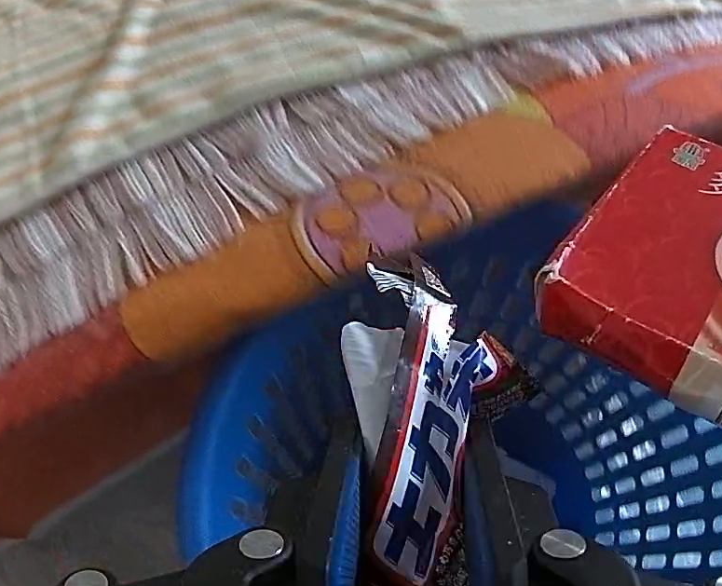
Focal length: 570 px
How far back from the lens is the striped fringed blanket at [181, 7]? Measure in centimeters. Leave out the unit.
19.5

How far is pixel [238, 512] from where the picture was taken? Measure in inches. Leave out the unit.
8.5

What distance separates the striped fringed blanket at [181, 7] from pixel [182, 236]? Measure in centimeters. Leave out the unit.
9.9

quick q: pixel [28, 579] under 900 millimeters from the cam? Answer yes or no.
Yes

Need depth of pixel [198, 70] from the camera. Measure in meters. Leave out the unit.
0.185

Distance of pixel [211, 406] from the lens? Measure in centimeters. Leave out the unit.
19.2

